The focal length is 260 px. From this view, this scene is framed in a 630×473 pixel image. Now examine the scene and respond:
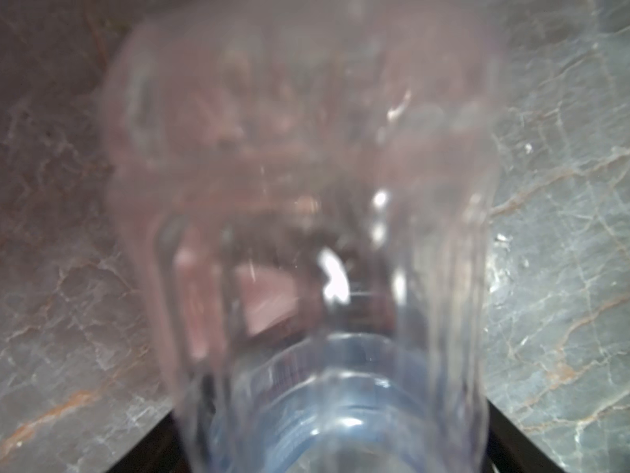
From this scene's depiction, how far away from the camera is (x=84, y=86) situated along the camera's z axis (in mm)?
83

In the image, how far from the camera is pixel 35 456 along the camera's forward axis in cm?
12.4

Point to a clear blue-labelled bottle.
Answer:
[326, 205]

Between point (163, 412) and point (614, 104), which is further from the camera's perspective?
point (163, 412)

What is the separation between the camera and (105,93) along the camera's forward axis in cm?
8.4

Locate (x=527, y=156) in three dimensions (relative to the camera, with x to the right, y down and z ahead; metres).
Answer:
(0.067, -0.024, 0.080)

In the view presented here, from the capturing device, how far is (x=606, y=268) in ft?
0.29

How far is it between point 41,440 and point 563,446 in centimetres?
22.3

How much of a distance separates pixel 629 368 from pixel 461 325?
72 mm

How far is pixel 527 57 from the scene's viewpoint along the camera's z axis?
0.239 ft

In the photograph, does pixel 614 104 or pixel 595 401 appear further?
pixel 595 401

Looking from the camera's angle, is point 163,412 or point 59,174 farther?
point 163,412

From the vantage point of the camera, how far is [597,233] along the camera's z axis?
0.08 meters

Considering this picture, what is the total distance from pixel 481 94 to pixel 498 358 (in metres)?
0.09

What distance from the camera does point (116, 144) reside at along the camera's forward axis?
3.43 inches

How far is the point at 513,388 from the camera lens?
4.01 inches

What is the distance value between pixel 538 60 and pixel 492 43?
0.59 inches

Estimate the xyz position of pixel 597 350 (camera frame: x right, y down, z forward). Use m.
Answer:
(0.109, 0.041, 0.095)
